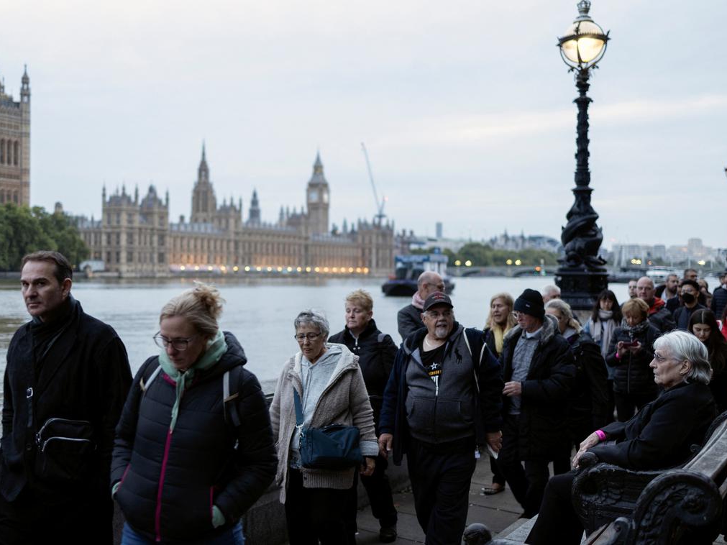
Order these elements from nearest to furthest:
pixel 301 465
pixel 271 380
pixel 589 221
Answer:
1. pixel 301 465
2. pixel 271 380
3. pixel 589 221

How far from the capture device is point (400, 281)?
2737 inches

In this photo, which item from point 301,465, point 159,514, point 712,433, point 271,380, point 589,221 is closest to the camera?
point 159,514

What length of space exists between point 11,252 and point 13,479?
58018 millimetres

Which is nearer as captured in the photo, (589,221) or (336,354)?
(336,354)

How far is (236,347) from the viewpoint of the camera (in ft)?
9.18

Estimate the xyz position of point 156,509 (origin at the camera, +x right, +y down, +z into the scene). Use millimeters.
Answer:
(-653, 747, 2576)

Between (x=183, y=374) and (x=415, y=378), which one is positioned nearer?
(x=183, y=374)

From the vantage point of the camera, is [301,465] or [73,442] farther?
[301,465]

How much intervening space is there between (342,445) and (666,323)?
4254 mm

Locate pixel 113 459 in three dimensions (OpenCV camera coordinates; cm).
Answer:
(-84, 63, 274)

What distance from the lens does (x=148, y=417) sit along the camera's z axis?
8.69ft

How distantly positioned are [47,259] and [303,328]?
115 cm

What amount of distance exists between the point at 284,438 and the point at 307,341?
0.46m

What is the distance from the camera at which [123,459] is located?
272cm

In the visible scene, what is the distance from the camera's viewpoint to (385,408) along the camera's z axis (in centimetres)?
414

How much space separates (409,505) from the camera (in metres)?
5.41

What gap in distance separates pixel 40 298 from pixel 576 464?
220cm

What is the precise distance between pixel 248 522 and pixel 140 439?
1.92 m

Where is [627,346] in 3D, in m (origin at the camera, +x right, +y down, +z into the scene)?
(1.84, 0.52, 5.76)

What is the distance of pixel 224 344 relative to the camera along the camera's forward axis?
2.70 m

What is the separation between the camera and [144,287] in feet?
255

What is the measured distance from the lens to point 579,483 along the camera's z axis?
2.53m
